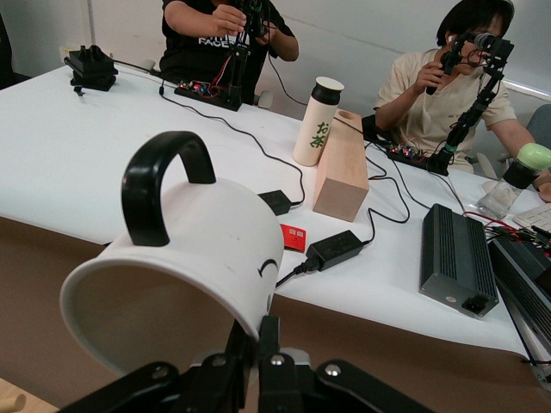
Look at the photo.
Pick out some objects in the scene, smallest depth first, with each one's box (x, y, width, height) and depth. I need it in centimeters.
- black power adapter: [306, 230, 57, 41], 60.0 cm
- black plastic device: [420, 204, 79, 113], 60.4 cm
- black plastic device: [489, 239, 62, 113], 62.4 cm
- red card: [281, 224, 25, 28], 63.5 cm
- black power adapter: [258, 190, 34, 26], 67.4 cm
- wooden block: [313, 109, 55, 113], 68.4 cm
- white bottle: [293, 77, 51, 89], 75.6 cm
- black plastic device: [387, 34, 127, 142], 78.6 cm
- clear plastic bottle: [476, 143, 75, 76], 80.2 cm
- black plastic device: [65, 45, 53, 46], 85.3 cm
- black plastic device: [175, 0, 94, 111], 100.1 cm

